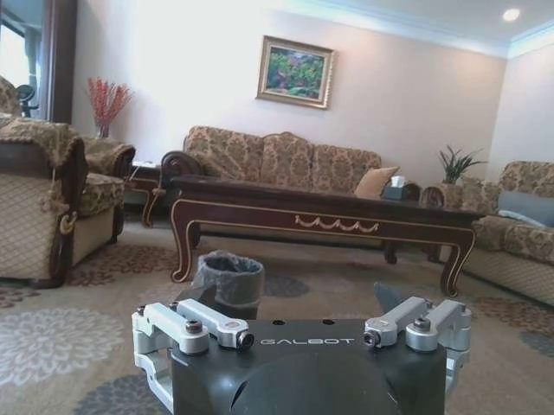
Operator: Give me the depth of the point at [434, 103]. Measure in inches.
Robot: 159.6in
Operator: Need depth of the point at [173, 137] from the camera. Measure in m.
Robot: 3.593m
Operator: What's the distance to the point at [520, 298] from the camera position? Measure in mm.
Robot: 2121mm
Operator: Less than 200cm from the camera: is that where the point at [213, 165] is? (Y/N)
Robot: N
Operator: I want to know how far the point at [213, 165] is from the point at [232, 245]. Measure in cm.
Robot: 72.2cm
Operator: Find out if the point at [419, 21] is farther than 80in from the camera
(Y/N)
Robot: Y
